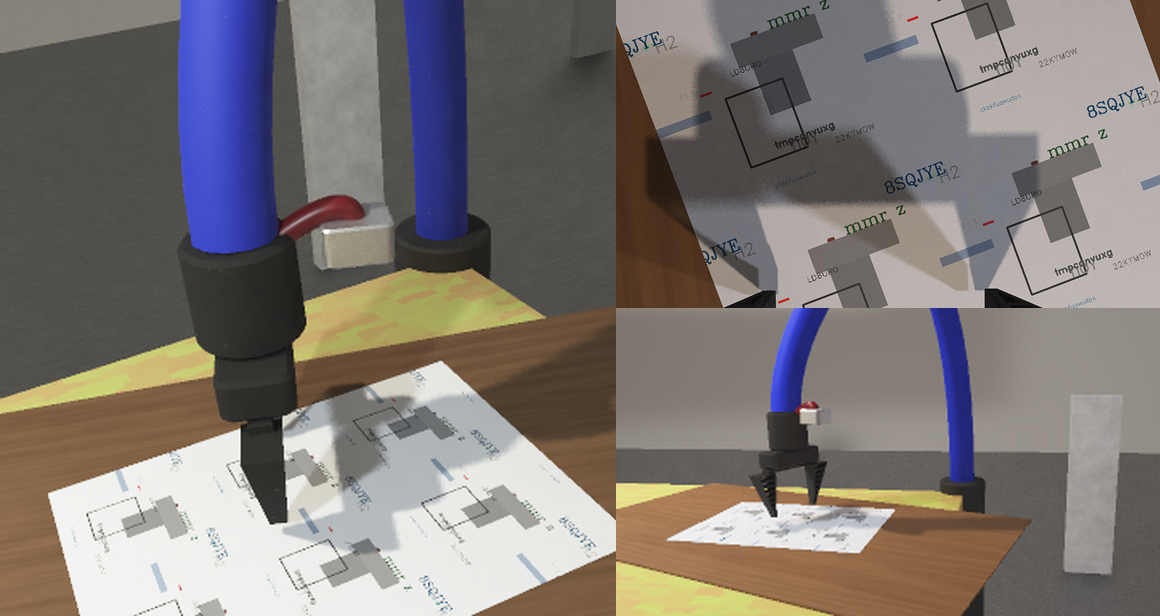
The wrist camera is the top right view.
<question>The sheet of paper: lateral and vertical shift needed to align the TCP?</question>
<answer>1.2 centimeters right / 6.2 centimeters up</answer>
